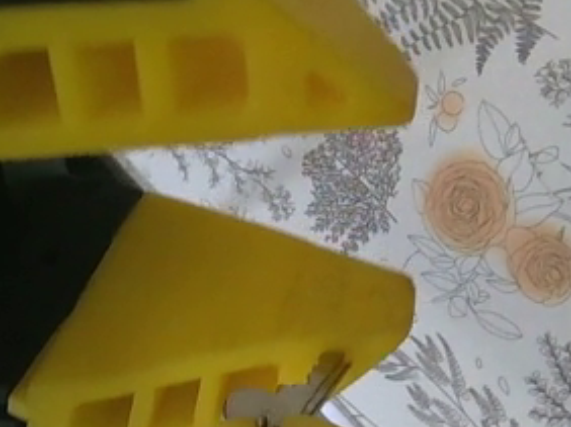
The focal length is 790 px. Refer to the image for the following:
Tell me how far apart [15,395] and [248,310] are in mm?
39

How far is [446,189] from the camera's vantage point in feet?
1.116

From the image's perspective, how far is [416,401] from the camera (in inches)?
13.79

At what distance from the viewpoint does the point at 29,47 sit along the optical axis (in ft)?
0.305

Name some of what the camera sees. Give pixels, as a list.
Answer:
- key (302, 391)

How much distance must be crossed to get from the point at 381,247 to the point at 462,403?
75 mm

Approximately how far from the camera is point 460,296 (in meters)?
0.336

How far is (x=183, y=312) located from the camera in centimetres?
13.3

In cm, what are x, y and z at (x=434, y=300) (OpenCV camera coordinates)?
(6.3, 3.7, 34.4)

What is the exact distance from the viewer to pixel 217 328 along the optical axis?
0.128 m

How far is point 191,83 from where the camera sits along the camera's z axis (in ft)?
0.326

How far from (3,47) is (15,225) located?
0.227 feet

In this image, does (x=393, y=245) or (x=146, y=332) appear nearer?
(x=146, y=332)

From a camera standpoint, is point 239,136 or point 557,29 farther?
point 557,29

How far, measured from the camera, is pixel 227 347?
0.409 ft

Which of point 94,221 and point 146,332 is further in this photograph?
point 94,221

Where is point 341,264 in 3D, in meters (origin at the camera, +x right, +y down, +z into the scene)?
(0.010, 0.009, 0.141)

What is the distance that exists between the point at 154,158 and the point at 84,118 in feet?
1.227
